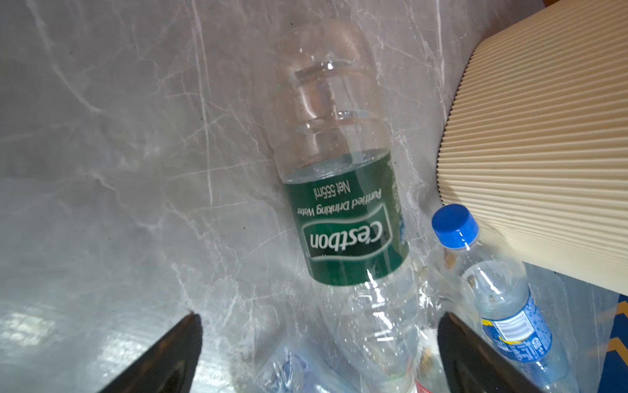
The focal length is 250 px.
(1) Which is farther out, the blue-capped bottle at <505, 294> or the dark green label at <345, 218>?
Solution: The blue-capped bottle
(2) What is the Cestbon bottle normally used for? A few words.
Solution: Holding drinking water
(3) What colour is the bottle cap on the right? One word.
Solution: Blue
(4) Which has the larger depth value, pixel <425, 105> or pixel <108, 14>?
Solution: Pixel <425, 105>
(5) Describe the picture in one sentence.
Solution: Several clear plastic bottles lie on a grey marbled surface beside a ridged cream-coloured object, with dark gripper tips at the bottom edge.
